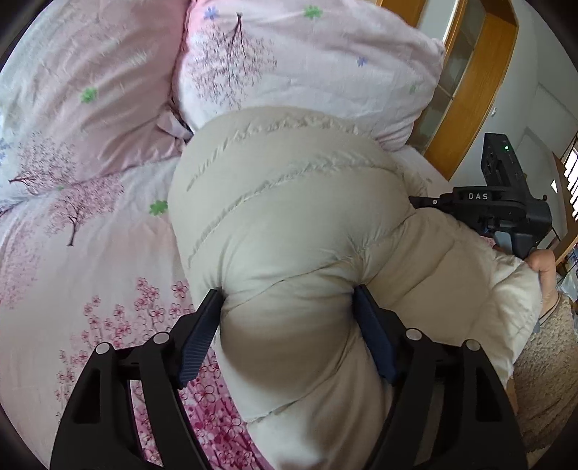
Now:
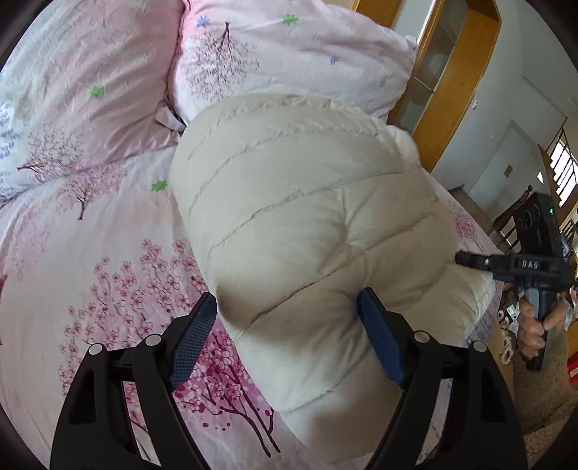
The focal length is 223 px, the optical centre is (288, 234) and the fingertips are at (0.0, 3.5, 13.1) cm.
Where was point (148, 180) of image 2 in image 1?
[146, 199]
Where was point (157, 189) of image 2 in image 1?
[156, 212]
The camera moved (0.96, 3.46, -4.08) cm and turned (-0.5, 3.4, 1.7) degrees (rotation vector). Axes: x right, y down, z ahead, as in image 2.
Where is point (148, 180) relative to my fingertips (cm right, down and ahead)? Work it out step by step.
Same point in image 1: (146, 199)
Lens distortion: too large to triangulate
Depth by eye ≈ 24.6 cm
Right of the camera ≈ -18.5 cm
Down from the camera ≈ -7.1 cm
Offset = (right, down, depth) − fingertips = (-18.5, -7.1, 24.6) − (0.0, 3.5, 13.1) = (-18.5, -10.6, 11.5) cm
Between the fingers? no
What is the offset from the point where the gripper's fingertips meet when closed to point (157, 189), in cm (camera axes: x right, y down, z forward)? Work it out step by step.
Same point in image 1: (156, 212)
Lens distortion: too large to triangulate
Depth by eye ≈ 23.9 cm
Right of the camera ≈ -16.3 cm
Down from the camera ≈ -5.5 cm
Offset = (right, down, depth) − fingertips = (-16.3, -5.5, 23.9) − (0.0, 3.5, 13.1) = (-16.3, -9.0, 10.8) cm
Between the fingers? no
